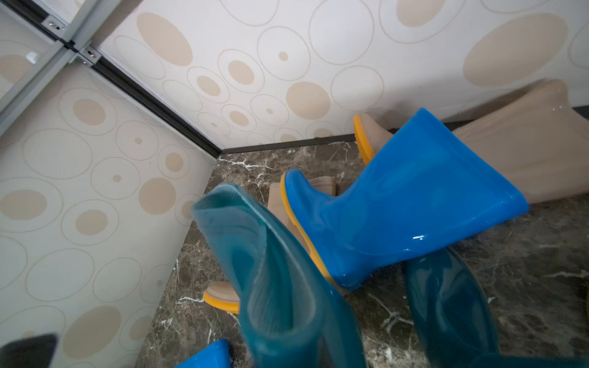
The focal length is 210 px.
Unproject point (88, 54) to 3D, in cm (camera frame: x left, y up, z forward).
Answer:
(46.9, 27.3, 46.8)

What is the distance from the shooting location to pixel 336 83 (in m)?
0.420

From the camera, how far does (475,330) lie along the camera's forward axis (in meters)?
0.229

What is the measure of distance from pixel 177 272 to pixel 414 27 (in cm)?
74.1

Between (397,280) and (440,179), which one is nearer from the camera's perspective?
(440,179)

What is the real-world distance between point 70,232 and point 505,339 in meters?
0.806

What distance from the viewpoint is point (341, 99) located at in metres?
0.451

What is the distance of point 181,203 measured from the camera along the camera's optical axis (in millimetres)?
690

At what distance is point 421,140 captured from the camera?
0.962ft

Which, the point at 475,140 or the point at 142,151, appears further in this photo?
the point at 142,151

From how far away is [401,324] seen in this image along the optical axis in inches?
2.71

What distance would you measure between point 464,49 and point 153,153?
0.754 meters

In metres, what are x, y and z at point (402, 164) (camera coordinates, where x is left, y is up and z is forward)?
(-0.161, 0.025, 0.304)

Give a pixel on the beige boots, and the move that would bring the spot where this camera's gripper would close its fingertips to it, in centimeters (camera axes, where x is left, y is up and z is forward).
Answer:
(525, 152), offset (-32.5, 9.0, 19.3)

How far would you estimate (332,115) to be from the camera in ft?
1.628

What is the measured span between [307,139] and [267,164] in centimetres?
13.1

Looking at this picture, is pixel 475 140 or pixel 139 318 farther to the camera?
pixel 139 318

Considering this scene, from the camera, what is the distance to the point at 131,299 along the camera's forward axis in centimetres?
56.9
